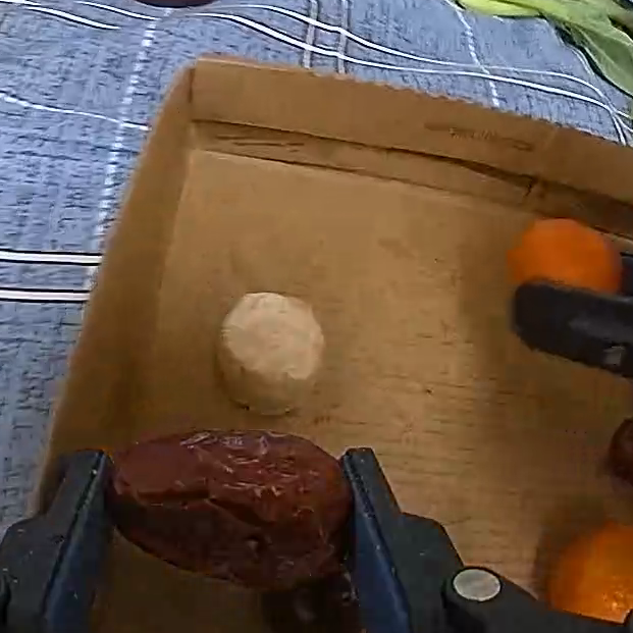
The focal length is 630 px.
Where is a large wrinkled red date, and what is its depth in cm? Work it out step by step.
Location: (248, 508)
Endpoints: (113, 494), (345, 520)
Apparent span = sqrt((345 - 113)**2 + (520 - 494)**2) = 233 px
True span ~ 4.0 cm
Distance from the camera = focal length * true span / apparent span = 630 * 4.0 / 233 = 10.8 cm
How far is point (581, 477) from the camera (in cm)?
15.7
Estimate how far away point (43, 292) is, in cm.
18.0
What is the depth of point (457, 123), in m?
0.195
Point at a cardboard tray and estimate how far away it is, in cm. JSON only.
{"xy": [378, 205], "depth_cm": 20.9}
